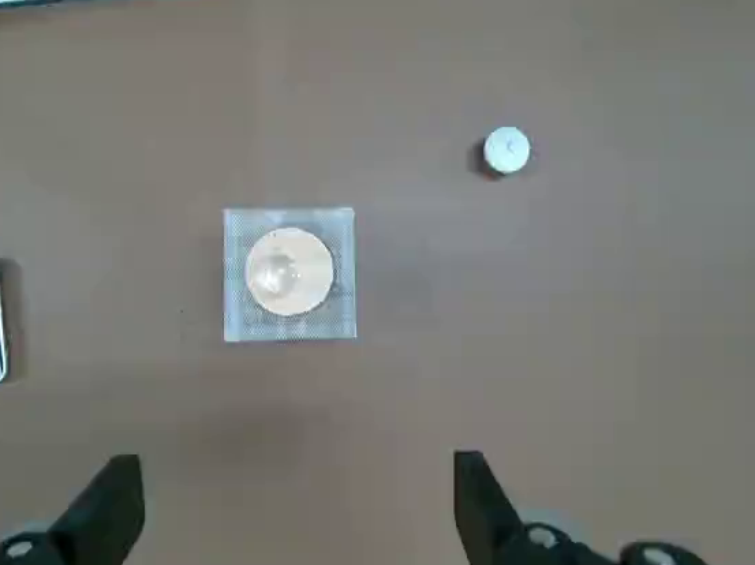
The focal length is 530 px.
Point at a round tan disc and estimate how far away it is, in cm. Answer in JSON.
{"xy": [290, 265], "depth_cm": 49.8}
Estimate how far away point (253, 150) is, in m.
0.632
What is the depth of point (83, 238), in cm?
63.0
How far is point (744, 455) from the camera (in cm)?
62.2
